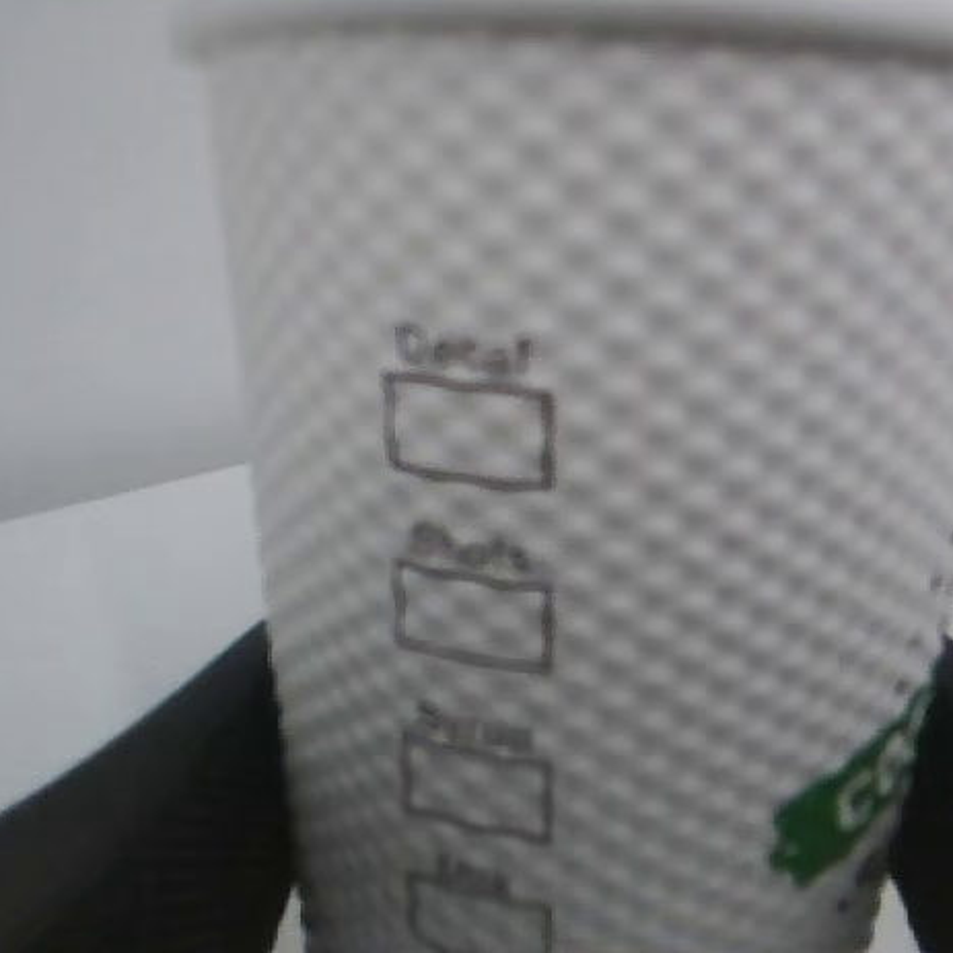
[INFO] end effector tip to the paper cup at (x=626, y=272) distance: 0.073 metres.
